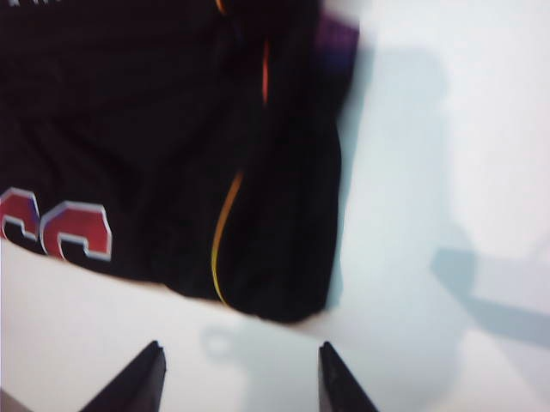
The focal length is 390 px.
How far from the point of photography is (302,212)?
0.642 ft

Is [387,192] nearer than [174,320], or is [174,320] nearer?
[387,192]

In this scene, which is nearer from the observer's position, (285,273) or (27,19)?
(285,273)

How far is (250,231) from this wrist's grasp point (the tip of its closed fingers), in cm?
10.5

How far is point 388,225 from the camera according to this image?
18.1 cm

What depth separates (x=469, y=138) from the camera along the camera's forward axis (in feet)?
0.533

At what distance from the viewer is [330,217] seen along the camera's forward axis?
19.2cm

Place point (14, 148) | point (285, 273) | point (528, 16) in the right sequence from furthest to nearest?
point (14, 148) > point (285, 273) > point (528, 16)

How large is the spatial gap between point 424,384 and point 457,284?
0.160 feet

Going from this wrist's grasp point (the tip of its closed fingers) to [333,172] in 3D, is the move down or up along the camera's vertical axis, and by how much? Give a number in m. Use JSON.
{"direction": "up", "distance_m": 0.053}

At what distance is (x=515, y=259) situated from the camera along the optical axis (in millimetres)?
156

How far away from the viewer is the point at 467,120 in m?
0.163

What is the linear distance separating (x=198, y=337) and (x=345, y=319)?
10.1cm

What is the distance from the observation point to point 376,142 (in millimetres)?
182

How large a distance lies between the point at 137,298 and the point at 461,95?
0.233 meters

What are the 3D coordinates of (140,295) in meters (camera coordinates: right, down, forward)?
(-0.096, 0.063, 0.271)

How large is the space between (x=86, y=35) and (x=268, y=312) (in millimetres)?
217

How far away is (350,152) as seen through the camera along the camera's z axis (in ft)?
0.620

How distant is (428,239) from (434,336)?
4.3 centimetres

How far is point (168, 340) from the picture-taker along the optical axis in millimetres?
259

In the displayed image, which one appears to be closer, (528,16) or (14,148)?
(528,16)

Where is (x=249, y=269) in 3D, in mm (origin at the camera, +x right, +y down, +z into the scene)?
(-16, 34, 202)

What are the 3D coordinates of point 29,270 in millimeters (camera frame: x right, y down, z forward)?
(-219, 58, 343)

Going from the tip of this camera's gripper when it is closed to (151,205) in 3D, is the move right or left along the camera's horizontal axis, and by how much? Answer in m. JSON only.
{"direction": "left", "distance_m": 0.068}

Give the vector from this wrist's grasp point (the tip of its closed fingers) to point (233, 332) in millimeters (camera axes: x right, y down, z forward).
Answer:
(-19, 38, 135)

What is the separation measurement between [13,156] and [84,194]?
114mm

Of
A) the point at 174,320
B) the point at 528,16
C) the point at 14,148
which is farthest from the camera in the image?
the point at 14,148
